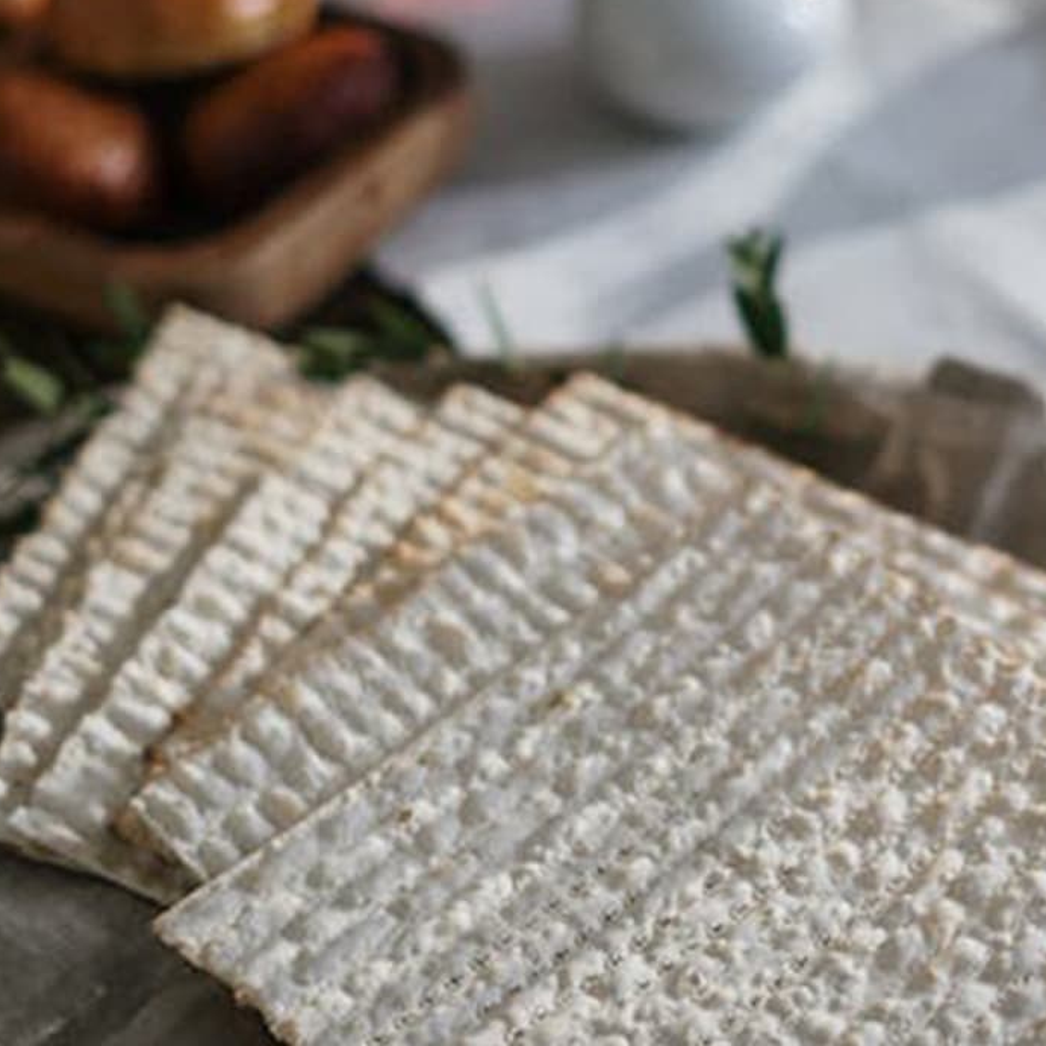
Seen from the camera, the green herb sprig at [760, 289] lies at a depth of 1.148 m.
